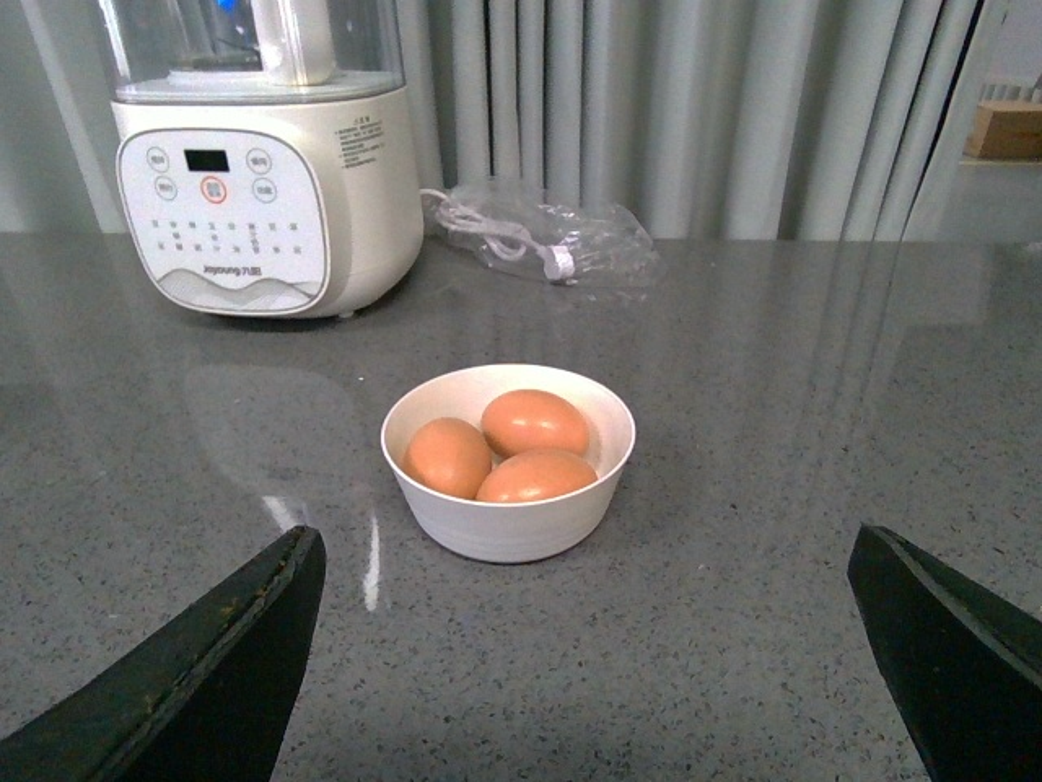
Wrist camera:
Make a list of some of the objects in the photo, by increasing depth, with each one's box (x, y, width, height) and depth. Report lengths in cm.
1. white bowl: [381, 363, 254, 201]; 27.4 cm
2. brown egg: [475, 448, 123, 55]; 28.0 cm
3. brown egg: [402, 417, 90, 83]; 29.8 cm
4. brown egg: [480, 389, 109, 69]; 32.8 cm
5. white power cable: [420, 189, 155, 93]; 65.9 cm
6. clear plastic bag: [423, 179, 238, 108]; 66.1 cm

